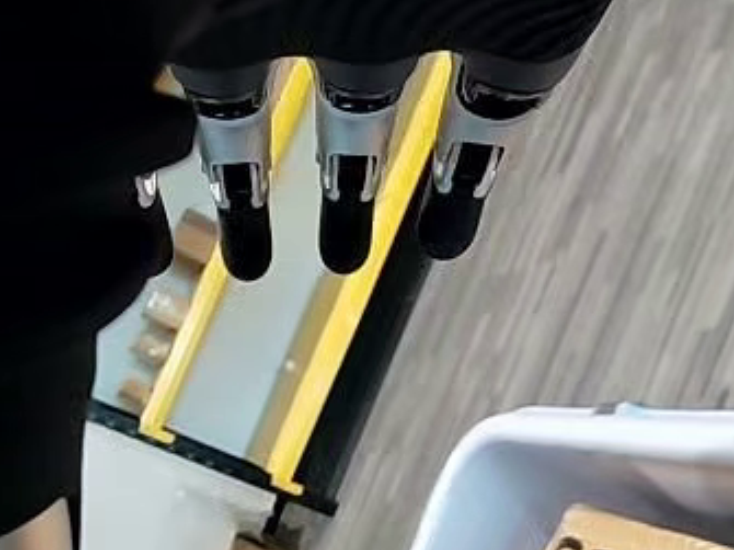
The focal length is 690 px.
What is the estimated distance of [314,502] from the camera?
1.36 meters

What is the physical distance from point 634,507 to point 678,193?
2.379 feet

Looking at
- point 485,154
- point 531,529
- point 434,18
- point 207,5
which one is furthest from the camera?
point 531,529

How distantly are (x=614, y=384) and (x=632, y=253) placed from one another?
18.9 cm

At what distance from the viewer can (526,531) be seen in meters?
0.36

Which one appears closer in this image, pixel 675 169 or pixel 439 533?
pixel 439 533

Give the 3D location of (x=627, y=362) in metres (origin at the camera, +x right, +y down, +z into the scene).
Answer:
(0.326, 0.113, 0.890)

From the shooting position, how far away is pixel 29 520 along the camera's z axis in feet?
0.20

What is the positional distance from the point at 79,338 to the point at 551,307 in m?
1.04

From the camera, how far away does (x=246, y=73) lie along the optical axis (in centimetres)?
12.6

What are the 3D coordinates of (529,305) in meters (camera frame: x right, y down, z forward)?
(0.252, 0.051, 1.106)

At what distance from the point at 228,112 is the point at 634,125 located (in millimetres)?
1058

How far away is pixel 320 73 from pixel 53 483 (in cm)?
8.6

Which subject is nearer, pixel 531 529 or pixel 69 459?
pixel 69 459

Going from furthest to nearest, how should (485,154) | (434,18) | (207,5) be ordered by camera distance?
1. (485,154)
2. (434,18)
3. (207,5)

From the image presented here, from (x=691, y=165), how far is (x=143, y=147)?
3.309 feet

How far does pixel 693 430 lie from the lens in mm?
254

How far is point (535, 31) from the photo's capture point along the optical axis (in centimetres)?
9.5

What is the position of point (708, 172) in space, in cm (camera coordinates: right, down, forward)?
(42.5, -12.3, 93.1)

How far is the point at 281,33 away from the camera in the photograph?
8.8 cm

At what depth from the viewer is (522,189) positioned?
1281 millimetres

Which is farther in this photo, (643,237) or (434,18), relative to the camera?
(643,237)

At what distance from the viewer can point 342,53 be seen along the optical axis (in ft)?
0.30
